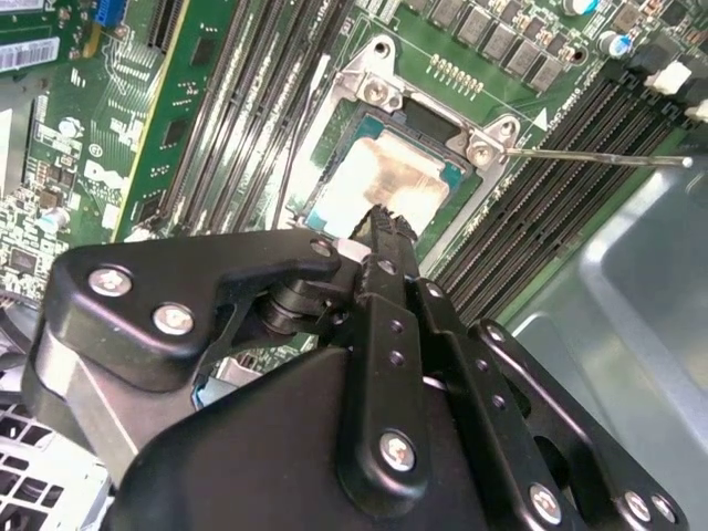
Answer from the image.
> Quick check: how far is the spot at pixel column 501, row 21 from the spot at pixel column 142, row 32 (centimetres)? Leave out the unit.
12.4
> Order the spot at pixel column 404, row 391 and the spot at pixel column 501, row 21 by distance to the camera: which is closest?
spot at pixel column 404, row 391
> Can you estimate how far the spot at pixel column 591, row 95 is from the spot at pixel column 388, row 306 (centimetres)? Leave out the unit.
11.9
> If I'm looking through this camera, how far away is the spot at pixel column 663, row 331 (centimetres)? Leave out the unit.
14.7
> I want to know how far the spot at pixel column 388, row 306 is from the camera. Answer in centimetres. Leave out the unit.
9.7
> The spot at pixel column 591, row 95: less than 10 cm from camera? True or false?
false
